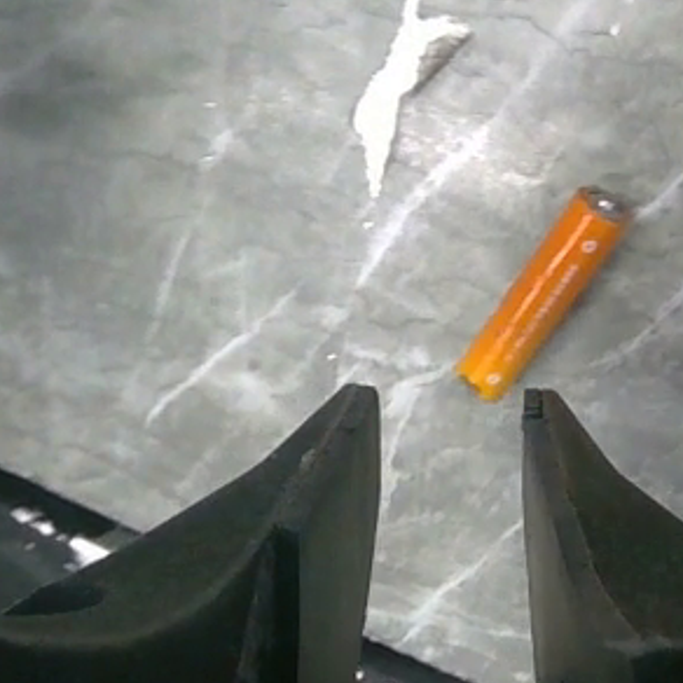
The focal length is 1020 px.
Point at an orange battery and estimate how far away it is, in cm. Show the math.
Pixel: (585, 232)
Edge pixels: (477, 389), (613, 195)
Apparent span = √((613 − 477)² + (389 − 195)²) = 237 px
True span ≈ 4.3 cm
Depth = focal length × true span ÷ apparent span = 1020 × 4.3 ÷ 237 = 18.5 cm
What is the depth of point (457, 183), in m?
0.179
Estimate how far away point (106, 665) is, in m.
0.045
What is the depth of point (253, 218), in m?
0.195
